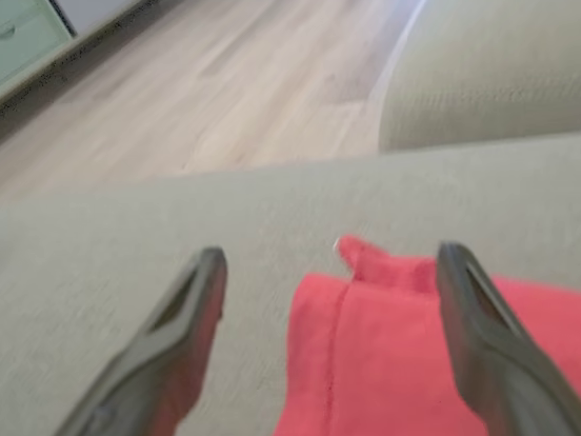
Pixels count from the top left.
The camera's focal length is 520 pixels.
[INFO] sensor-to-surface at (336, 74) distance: 139 centimetres
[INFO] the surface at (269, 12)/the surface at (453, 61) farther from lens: the surface at (269, 12)
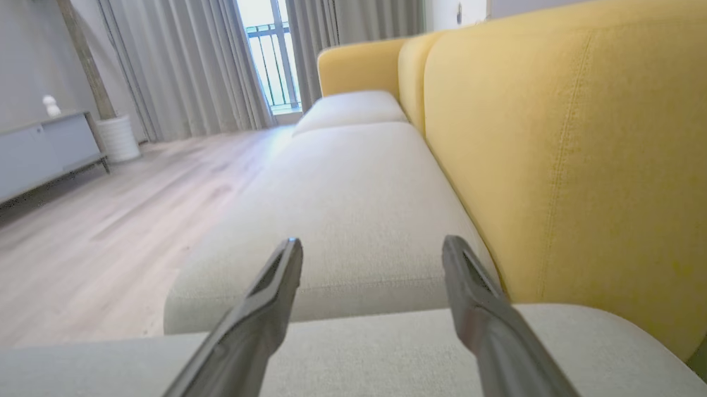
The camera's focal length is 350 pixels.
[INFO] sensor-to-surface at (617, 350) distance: 32 centimetres
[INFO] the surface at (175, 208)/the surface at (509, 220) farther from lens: the surface at (175, 208)
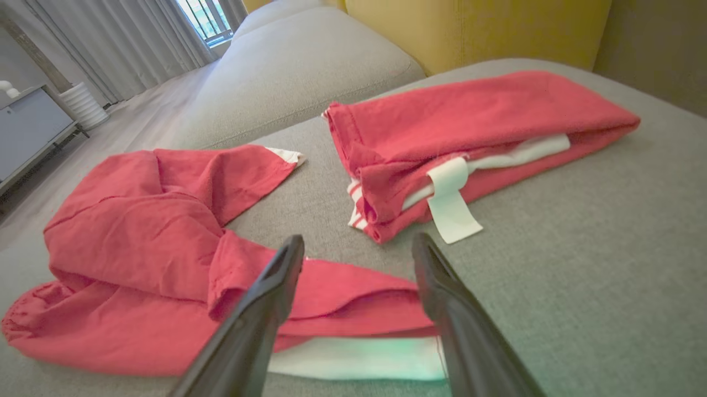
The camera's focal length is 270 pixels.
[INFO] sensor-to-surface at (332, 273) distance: 16 centimetres
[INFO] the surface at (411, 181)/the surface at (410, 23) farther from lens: the surface at (410, 23)
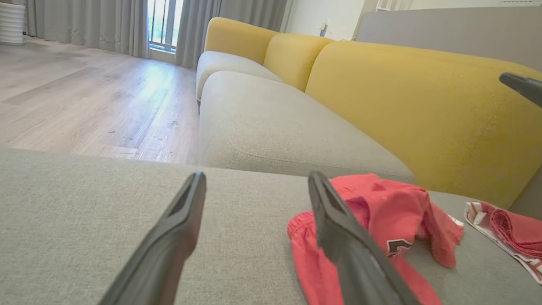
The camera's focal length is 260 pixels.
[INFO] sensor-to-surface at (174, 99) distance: 193 centimetres
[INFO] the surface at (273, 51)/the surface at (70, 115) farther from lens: the surface at (273, 51)
